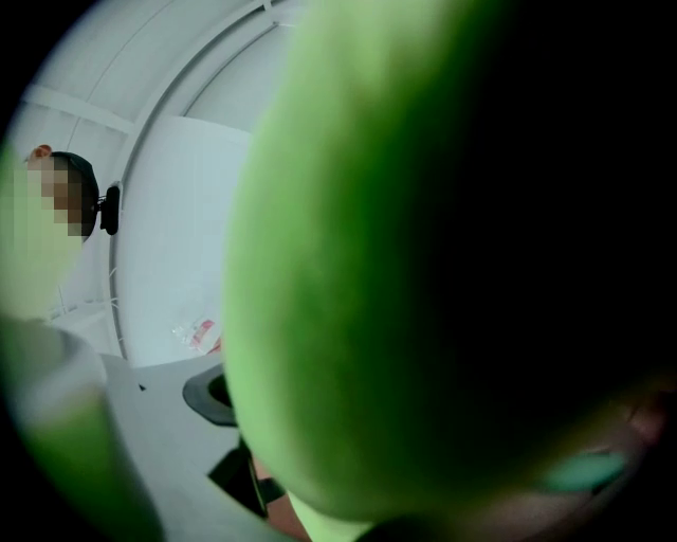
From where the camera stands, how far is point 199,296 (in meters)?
0.82

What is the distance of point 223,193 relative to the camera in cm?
72.5

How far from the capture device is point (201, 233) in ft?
2.48

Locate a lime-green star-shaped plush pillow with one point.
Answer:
(349, 318)

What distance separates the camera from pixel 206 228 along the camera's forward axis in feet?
2.47

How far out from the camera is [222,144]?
0.67 metres

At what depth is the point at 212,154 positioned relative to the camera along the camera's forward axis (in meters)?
0.67

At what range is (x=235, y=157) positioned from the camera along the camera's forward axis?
0.69 meters

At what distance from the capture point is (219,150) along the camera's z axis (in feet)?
2.21
